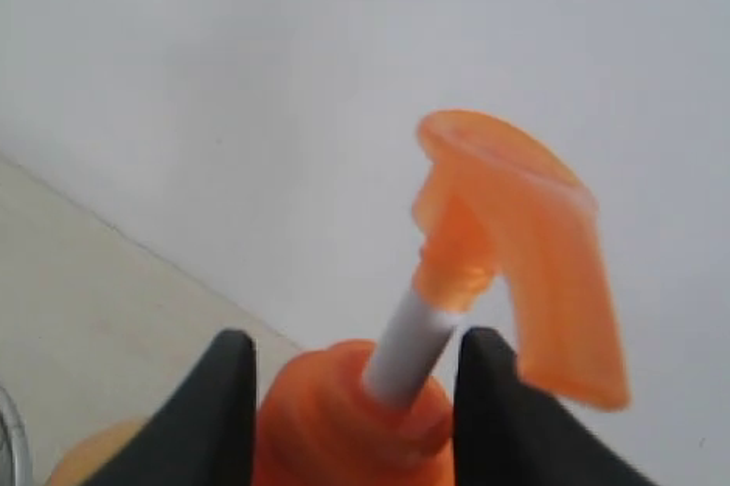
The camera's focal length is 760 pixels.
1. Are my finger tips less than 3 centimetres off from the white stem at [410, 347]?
yes
